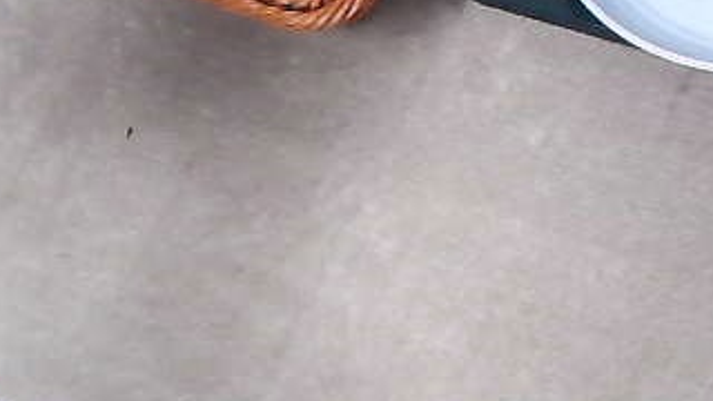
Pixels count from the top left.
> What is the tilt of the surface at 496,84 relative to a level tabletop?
0 degrees.
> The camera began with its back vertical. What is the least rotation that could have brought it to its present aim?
59 degrees.
